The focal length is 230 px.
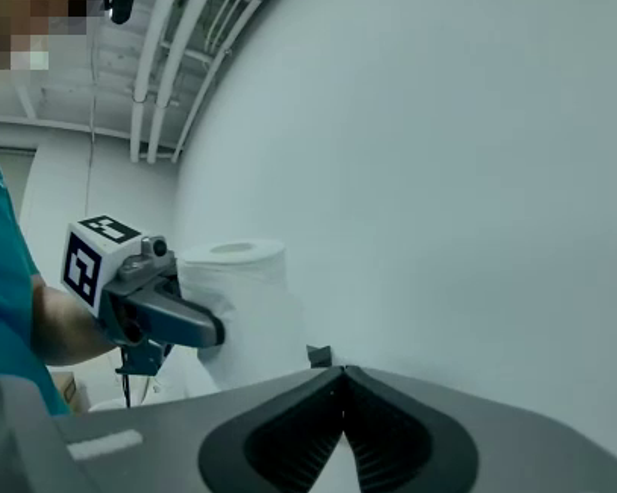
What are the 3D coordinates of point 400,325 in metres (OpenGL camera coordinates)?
(0.111, -0.097, -0.254)

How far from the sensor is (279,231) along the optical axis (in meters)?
0.494

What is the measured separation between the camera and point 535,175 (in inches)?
5.76

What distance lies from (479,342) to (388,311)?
0.116 m

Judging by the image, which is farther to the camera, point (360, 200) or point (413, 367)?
point (360, 200)

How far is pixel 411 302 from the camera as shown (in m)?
0.247

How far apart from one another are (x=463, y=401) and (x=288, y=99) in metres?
0.646

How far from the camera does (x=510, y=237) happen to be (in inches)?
6.51

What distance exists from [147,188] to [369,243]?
2542mm

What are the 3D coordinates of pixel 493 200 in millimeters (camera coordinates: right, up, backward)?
(181, 48, -180)

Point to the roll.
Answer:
(249, 302)

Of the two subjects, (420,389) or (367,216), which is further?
(367,216)

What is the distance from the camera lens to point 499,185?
17.5cm

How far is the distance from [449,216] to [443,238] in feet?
0.086

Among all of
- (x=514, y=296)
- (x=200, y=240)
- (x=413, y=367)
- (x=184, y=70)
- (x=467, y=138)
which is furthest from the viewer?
(x=184, y=70)

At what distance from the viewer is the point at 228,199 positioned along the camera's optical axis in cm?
80.0

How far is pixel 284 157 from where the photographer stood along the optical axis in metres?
0.511

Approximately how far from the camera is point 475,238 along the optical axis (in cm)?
19.3
